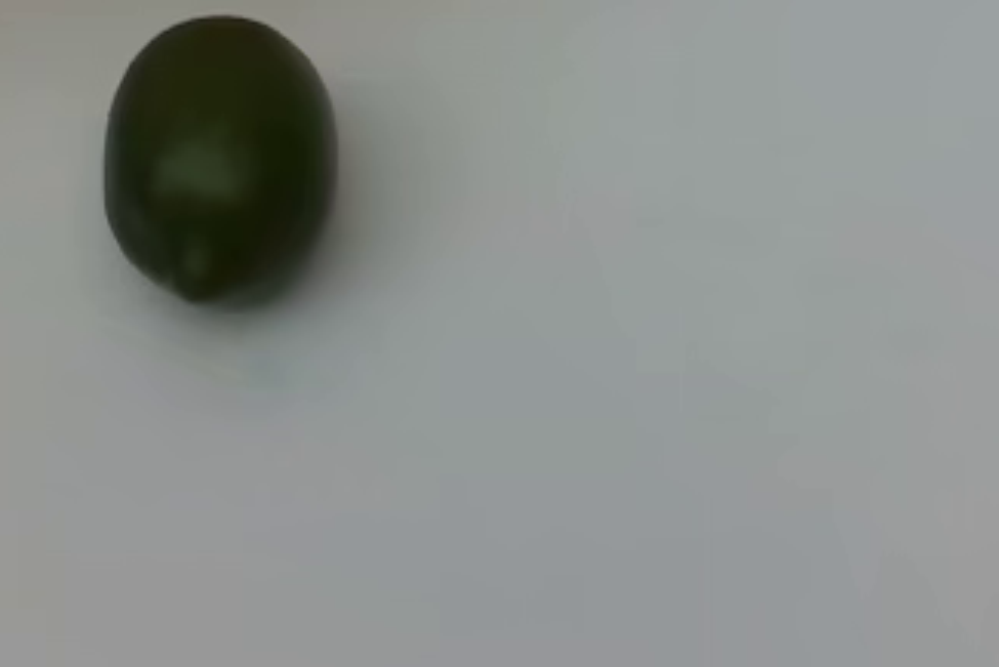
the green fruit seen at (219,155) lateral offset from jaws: 5 cm left
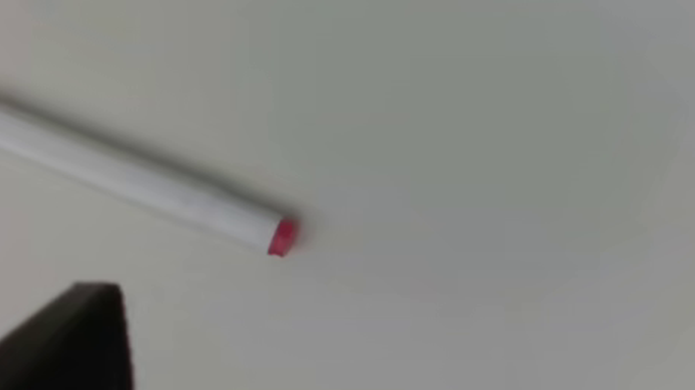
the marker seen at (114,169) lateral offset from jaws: 10 cm left
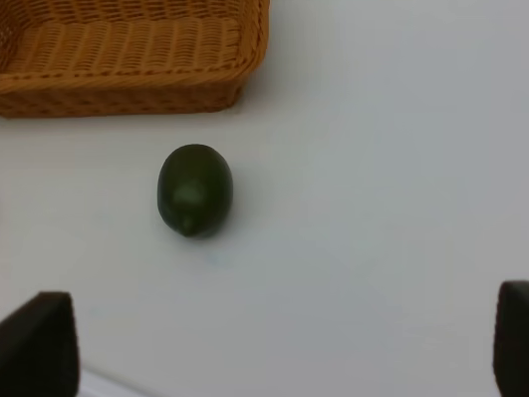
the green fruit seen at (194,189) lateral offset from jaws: 5 cm left
